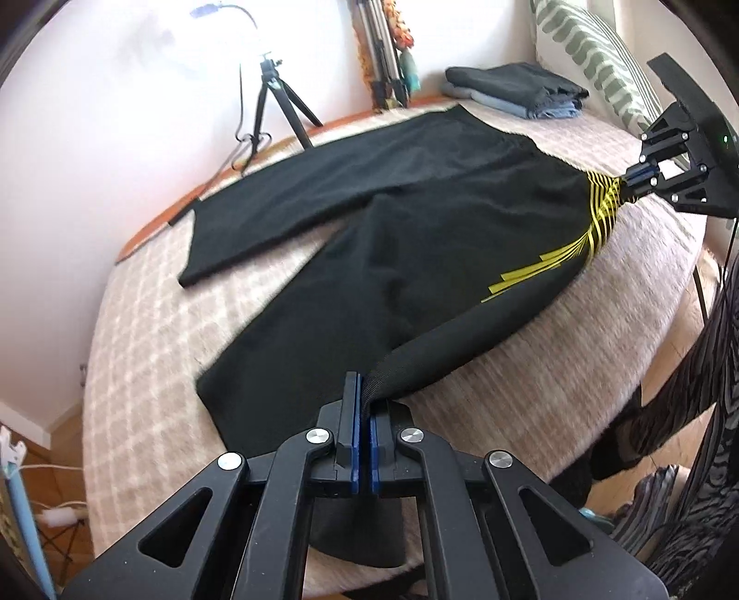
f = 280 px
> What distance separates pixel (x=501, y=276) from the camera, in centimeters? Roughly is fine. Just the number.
19
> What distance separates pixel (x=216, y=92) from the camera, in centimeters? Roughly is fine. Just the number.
37
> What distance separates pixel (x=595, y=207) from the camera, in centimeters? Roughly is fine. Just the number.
21
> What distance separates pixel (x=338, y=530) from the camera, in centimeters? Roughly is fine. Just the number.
10
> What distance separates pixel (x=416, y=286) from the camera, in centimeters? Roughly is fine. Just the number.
19
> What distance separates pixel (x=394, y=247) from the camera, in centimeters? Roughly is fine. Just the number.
21
